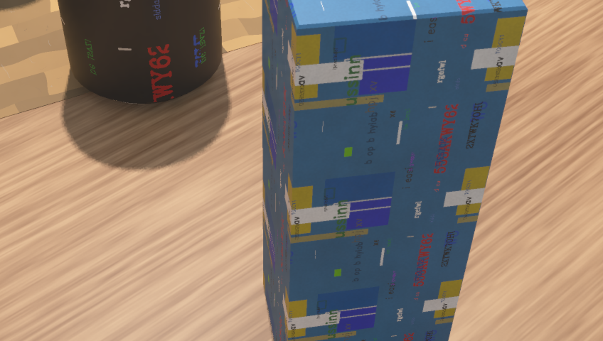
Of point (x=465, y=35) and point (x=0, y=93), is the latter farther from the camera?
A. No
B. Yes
B

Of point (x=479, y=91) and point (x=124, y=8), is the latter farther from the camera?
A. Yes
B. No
A

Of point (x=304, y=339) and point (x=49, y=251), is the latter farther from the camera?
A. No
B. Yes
B

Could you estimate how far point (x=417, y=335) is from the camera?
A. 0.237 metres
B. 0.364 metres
B

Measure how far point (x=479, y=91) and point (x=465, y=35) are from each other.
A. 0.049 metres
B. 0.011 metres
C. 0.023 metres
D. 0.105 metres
C

